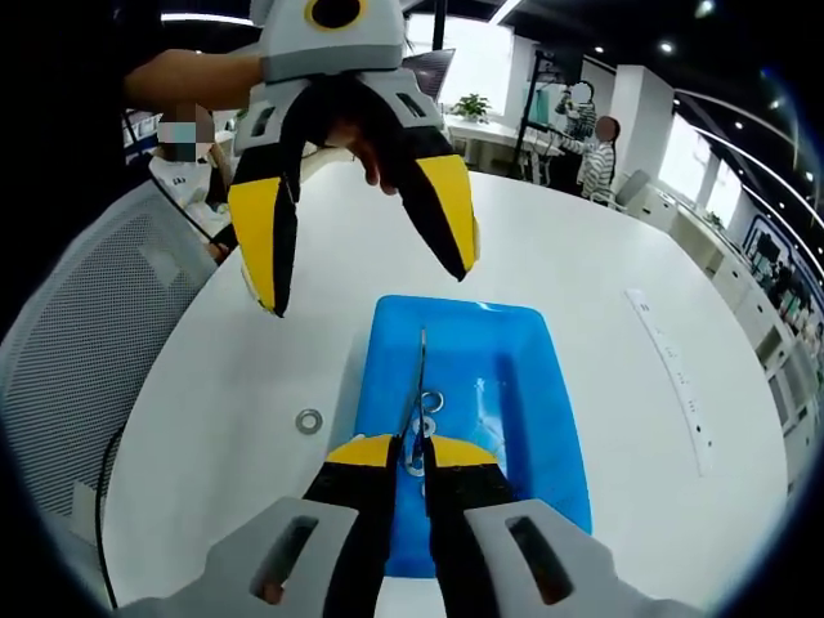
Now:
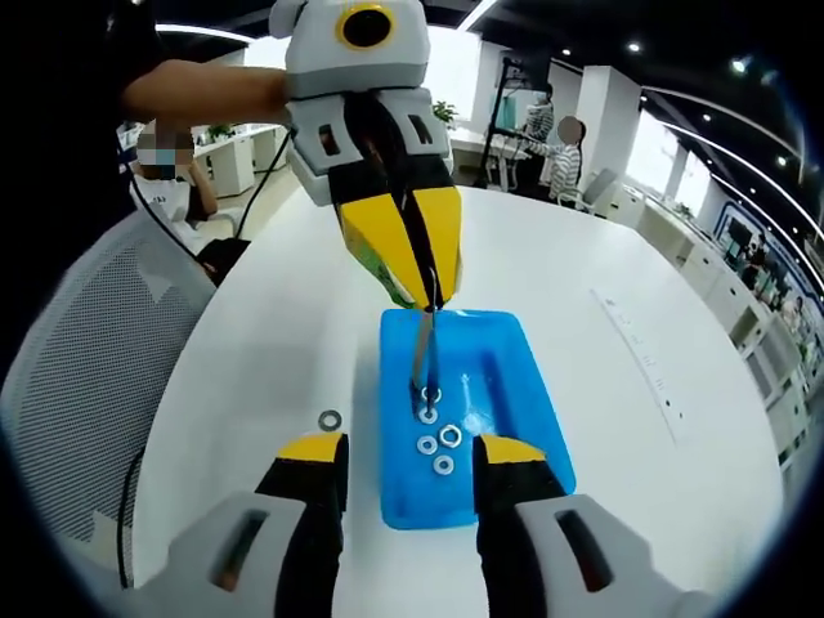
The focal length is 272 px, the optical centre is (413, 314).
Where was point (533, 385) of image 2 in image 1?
[555, 400]
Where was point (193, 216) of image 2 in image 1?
[214, 198]
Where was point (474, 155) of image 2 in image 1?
[506, 149]
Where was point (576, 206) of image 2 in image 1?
[608, 206]
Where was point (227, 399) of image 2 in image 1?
[210, 384]
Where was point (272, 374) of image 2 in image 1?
[259, 360]
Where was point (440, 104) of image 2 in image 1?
[473, 97]
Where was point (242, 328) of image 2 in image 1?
[237, 310]
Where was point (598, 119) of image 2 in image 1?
[631, 119]
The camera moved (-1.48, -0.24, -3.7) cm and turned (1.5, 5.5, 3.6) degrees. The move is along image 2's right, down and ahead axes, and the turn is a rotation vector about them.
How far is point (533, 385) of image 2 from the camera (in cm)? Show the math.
In image 1: (555, 400)
Lens distortion: too large to triangulate
Depth ≈ 19.3 cm
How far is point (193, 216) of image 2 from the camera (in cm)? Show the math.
In image 1: (214, 198)
Lens distortion: too large to triangulate
Depth ≈ 73.9 cm
